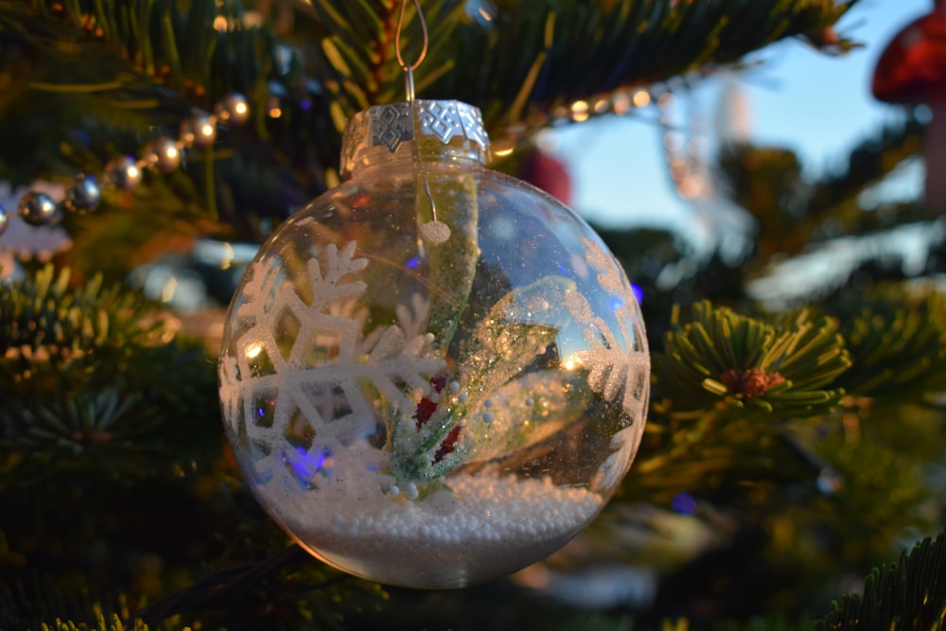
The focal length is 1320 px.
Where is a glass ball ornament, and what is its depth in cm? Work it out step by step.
Position in the image: (434, 361)
Edge pixels: (411, 104), (449, 585)
Size in pixels = sqrt((449 - 411)^2 + (585 - 104)^2) = 482 px
True size ≈ 8.5 cm
Distance from the camera = focal length * true size / size in pixels = 1320 * 8.5 / 482 = 23.3 cm
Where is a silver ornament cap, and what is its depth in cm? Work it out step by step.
Position in the image: (414, 133)
Edge pixels: (342, 139), (484, 128)
Size in pixels = sqrt((484 - 342)^2 + (139 - 128)^2) = 142 px
True size ≈ 2.7 cm
Distance from the camera = focal length * true size / size in pixels = 1320 * 2.7 / 142 = 25.1 cm
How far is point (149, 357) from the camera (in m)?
0.31
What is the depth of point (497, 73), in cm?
30.9
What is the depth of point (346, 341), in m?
0.23
